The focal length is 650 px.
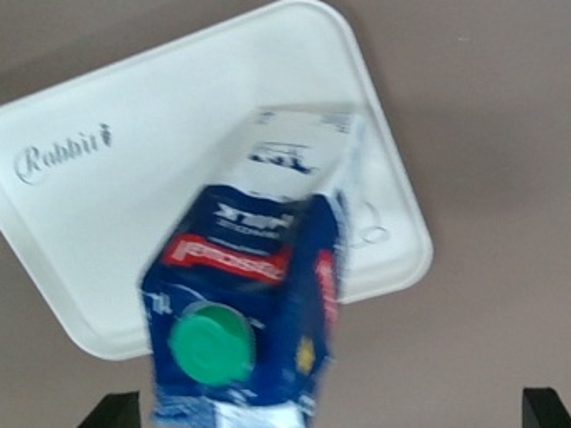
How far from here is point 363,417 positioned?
54.7 cm

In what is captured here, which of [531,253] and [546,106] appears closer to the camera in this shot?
[546,106]

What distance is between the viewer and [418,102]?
0.41 meters

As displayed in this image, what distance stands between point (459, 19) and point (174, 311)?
0.24 meters

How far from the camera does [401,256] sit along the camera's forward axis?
45.7cm

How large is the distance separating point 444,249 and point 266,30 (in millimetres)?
197

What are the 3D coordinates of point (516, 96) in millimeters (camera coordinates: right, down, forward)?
(148, -75, 394)

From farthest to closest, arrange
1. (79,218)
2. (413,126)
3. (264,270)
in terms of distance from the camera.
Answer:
(79,218) > (413,126) > (264,270)

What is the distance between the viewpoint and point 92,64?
443 mm

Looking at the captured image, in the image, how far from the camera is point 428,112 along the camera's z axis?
413 millimetres

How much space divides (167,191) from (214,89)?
8.4 cm

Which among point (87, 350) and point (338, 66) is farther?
point (87, 350)

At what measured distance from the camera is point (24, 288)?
1.775ft

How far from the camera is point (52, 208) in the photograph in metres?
0.49

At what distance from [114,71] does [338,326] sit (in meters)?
0.25

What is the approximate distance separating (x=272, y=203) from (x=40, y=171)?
0.758 feet

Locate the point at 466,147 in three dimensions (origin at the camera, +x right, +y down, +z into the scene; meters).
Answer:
(0.121, -0.044, 0.419)

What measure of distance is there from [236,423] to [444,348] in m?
0.27

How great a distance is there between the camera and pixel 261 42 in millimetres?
404

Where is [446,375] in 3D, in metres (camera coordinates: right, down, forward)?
(0.129, 0.128, 0.513)

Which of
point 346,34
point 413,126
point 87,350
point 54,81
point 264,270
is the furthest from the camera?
point 87,350

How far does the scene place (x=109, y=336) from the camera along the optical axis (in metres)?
0.53

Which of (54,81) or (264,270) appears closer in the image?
(264,270)
